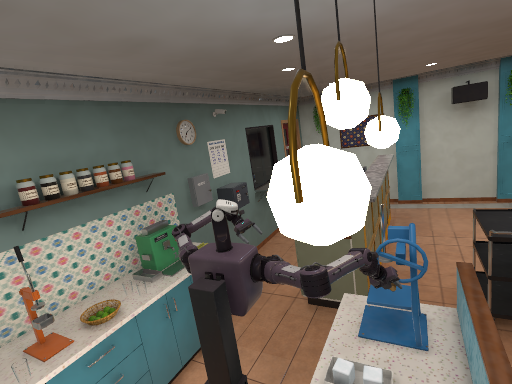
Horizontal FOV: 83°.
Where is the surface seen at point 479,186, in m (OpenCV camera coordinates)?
(4.402, -0.108, 5.658)

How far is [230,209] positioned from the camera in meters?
1.23

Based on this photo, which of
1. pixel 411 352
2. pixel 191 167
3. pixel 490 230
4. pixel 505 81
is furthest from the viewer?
pixel 505 81

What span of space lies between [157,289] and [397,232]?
186.9 cm

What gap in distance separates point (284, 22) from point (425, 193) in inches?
221.53

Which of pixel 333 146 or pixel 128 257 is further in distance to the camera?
pixel 333 146

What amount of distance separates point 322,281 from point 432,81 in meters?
6.17

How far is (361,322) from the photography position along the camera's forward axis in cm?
159.9

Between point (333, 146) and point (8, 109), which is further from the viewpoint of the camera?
point (333, 146)

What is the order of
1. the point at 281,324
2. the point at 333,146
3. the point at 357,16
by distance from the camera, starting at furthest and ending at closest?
the point at 333,146 > the point at 281,324 > the point at 357,16

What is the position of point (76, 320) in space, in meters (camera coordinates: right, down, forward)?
(-1.296, 0.928, 2.074)

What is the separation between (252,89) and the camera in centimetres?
437.6

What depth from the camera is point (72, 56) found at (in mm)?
1843

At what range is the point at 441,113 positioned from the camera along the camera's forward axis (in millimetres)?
5654

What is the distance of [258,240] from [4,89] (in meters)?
3.84

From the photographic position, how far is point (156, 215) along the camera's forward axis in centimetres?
305.8

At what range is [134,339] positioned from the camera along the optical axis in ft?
6.81

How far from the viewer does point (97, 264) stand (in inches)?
97.64

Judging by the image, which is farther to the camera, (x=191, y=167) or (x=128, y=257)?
(x=191, y=167)

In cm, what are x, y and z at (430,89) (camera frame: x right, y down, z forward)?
(342.7, -201.3, 564.1)

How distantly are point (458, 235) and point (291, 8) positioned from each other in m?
4.35

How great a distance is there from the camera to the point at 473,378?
1.16 meters

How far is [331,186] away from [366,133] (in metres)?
1.02
